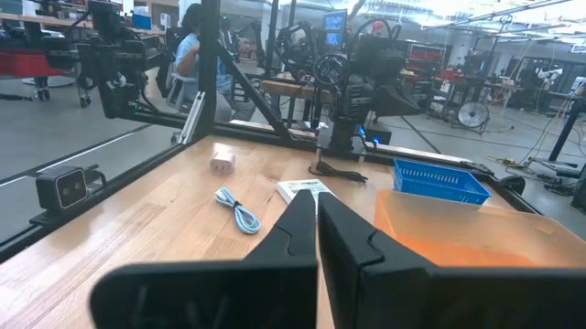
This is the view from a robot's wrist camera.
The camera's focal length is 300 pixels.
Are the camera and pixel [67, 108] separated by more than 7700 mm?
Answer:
no
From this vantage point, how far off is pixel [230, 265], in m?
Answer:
0.037
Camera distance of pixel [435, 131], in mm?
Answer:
4412
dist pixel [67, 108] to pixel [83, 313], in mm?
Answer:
4009
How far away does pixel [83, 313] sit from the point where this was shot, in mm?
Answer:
261
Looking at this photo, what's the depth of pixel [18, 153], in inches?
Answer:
86.0
